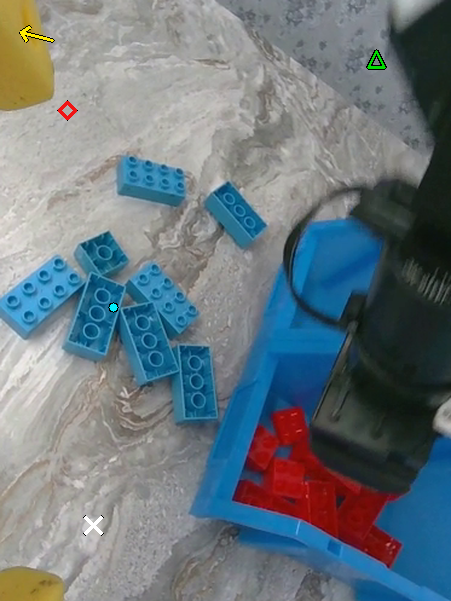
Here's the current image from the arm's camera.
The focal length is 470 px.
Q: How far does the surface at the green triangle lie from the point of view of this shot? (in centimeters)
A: around 73.8 centimeters
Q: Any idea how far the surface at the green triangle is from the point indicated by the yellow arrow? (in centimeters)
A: around 77.7 centimeters
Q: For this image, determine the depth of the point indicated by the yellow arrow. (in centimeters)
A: around 7.8 centimeters
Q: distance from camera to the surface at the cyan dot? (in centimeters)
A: around 39.0 centimeters
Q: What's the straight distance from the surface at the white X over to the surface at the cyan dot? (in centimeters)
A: around 16.8 centimeters
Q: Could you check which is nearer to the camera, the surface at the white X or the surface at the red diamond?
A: the surface at the white X
